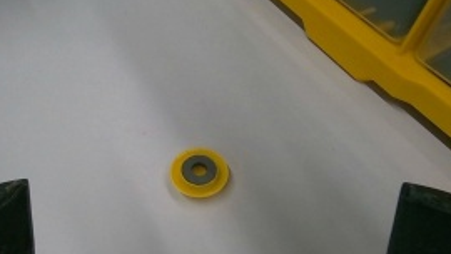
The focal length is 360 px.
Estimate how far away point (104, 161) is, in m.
0.197
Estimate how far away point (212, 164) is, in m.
0.185
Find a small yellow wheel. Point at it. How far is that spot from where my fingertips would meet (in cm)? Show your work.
Where the fingertips would meet: pixel (201, 184), depth: about 11.2 cm
Small yellow wheel: pixel (199, 167), depth: about 18.9 cm
Forward = object depth - fingertip depth = 18.9 - 11.2 = 7.7 cm
Right of the fingertips: about 0.5 cm
Down from the fingertips: about -0.4 cm
Total distance = sqrt(forward^2 + right^2 + down^2) = sqrt(7.7^2 + 0.5^2 + (-0.4)^2) = 7.7 cm
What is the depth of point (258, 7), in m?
0.269
